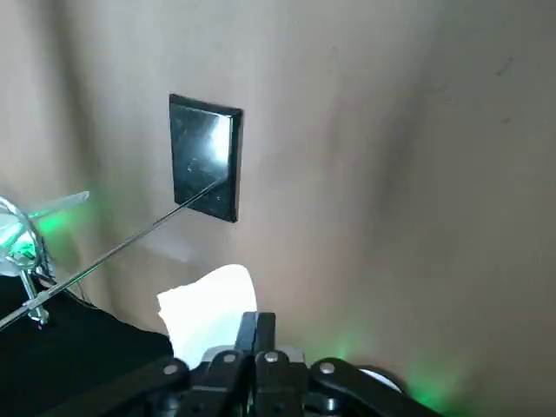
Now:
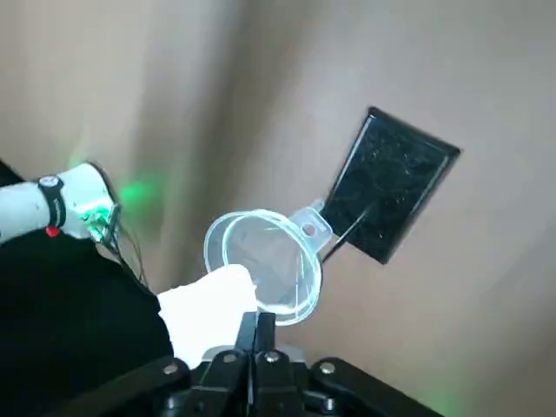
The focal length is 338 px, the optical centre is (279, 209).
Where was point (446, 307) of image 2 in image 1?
[291, 243]
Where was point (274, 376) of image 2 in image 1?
on the gripper
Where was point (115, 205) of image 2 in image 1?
[37, 238]
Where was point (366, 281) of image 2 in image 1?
[231, 241]
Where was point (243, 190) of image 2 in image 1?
[120, 193]
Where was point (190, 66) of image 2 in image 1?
[40, 99]
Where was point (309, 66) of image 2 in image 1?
[119, 74]
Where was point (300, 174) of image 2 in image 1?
[150, 166]
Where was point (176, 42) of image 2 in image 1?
[21, 81]
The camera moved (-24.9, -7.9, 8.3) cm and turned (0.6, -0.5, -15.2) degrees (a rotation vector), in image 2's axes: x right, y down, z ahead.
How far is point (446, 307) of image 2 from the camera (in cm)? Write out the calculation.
In image 1: (291, 243)
Lens distortion: small
Without the rotation = (291, 243) rotated by (-0.6, 0.5, 15.2) degrees = (284, 249)
Parallax in x = 284 - 446 = -162 px
Pixels from centre = 284 - 279 = 5 px
Depth = (focal length × move right - pixels from centre × move ahead) / parallax = (338 × (-24.9) - 5 × 8.3) / (-162) = (-8416.2 - 41.5) / (-162) = -8457.7 / (-162) = 52.2 cm
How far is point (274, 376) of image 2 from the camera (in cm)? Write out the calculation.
In image 1: it moves with the camera, so can't triangulate
Depth ≈ 9.6 cm
